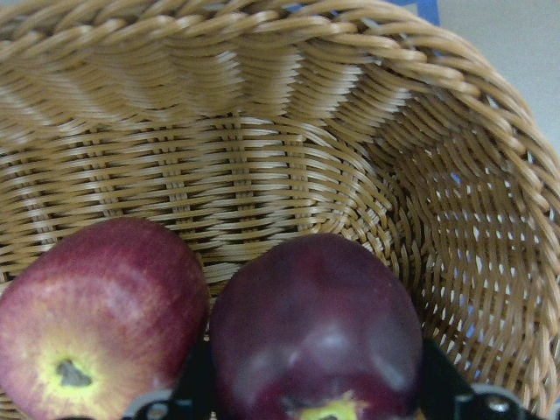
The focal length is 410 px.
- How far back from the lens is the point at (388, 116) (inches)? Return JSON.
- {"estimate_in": 6.6}
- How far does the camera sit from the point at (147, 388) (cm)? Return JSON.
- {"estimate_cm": 13.6}
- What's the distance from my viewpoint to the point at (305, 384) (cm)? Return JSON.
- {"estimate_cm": 11.4}
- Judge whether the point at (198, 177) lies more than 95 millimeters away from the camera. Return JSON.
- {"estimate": true}
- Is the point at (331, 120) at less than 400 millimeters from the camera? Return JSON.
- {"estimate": true}
